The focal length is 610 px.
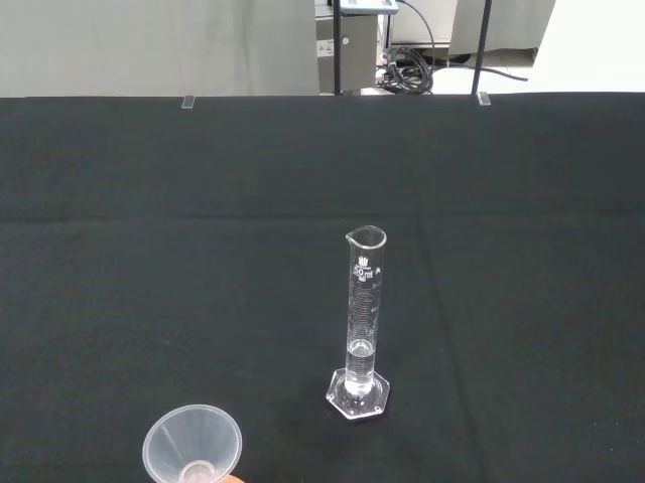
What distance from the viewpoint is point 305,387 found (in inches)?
23.78

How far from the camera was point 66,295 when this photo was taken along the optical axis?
2.284 feet

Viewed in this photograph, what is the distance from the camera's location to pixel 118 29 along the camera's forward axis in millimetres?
1757

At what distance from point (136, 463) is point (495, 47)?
9.112 feet

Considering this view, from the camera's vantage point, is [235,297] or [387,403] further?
[235,297]

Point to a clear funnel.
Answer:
(192,445)

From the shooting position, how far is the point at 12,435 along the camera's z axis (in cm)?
56.1

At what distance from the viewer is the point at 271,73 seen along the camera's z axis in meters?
2.037

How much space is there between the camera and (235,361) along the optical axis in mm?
626

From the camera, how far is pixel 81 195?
2.750 ft

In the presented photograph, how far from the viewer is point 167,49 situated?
1853mm

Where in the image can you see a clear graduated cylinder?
[363, 322]

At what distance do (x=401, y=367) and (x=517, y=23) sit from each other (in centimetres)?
260.5

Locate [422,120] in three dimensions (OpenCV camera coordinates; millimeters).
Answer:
(160, -201, 1011)

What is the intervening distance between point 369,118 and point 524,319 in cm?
46.7

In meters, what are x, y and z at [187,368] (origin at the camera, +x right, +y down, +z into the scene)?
(-0.138, 0.127, 0.620)

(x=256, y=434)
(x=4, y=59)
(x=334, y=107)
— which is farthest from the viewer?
(x=4, y=59)

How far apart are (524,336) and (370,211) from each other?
10.36 inches

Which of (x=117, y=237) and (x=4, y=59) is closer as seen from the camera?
(x=117, y=237)
